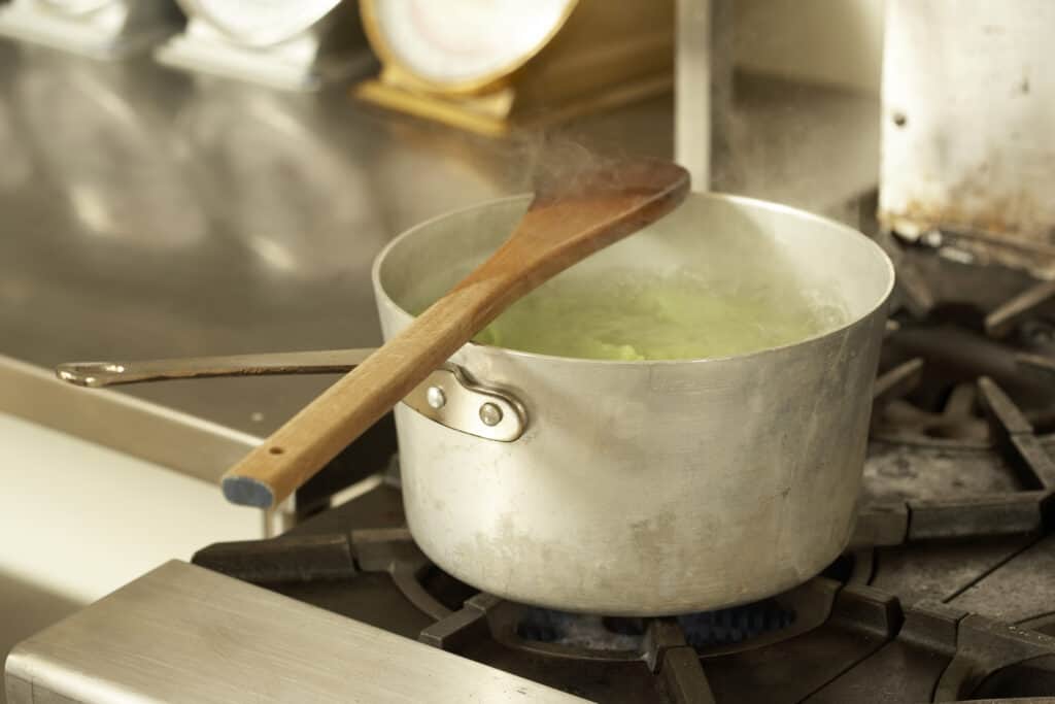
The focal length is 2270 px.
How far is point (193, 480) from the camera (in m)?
1.514
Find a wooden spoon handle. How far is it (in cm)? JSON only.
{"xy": [358, 401], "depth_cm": 103.5}
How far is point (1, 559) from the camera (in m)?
1.626
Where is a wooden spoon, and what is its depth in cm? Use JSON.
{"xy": [460, 316], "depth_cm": 111.3}
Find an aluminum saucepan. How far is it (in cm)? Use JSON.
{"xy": [622, 429], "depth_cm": 112.0}
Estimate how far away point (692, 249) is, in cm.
137.4
